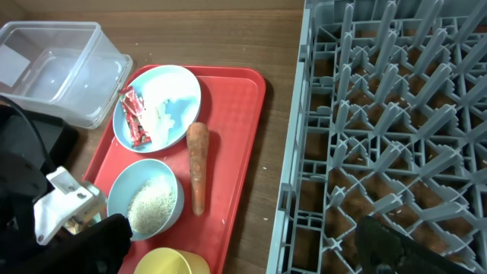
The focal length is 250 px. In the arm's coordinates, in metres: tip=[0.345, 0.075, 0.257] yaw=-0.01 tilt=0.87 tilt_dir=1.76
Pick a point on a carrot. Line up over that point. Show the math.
Carrot: pixel (198, 134)
Going straight down, the gripper lands at: (280, 239)
Error right in the picture ≈ -0.126 m
Error up in the picture ≈ 0.156 m
Picture right, in the arm's axes = (cos(yaw), sin(yaw)) = (cos(-0.01), sin(-0.01)) = (1.000, -0.010)
Picture up, in the arm's axes = (-sin(yaw), cos(yaw)) = (0.010, 1.000)
Move = error right × picture right + error up × picture up = -0.126 × (1.000, -0.010) + 0.156 × (0.010, 1.000) = (-0.124, 0.157) m
New position = tip + move = (0.345, 0.075) + (-0.124, 0.157) = (0.221, 0.232) m
Distance to move = √((-0.124)² + 0.157²) = 0.200 m
Lined up already (within 0.02 m)? 0.200 ≥ 0.02, so no
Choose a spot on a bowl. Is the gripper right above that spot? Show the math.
Bowl: pixel (148, 168)
Going straight down, the gripper lands at: (280, 239)
Error right in the picture ≈ -0.210 m
Error up in the picture ≈ 0.106 m
Picture right, in the arm's axes = (cos(yaw), sin(yaw)) = (cos(-0.01), sin(-0.01)) = (1.000, -0.010)
Picture up, in the arm's axes = (-sin(yaw), cos(yaw)) = (0.010, 1.000)
Move = error right × picture right + error up × picture up = -0.210 × (1.000, -0.010) + 0.106 × (0.010, 1.000) = (-0.209, 0.108) m
New position = tip + move = (0.345, 0.075) + (-0.209, 0.108) = (0.136, 0.183) m
Distance to move = √((-0.209)² + 0.108²) = 0.235 m
Lined up (within 0.02 m)? 0.235 ≥ 0.02, so no
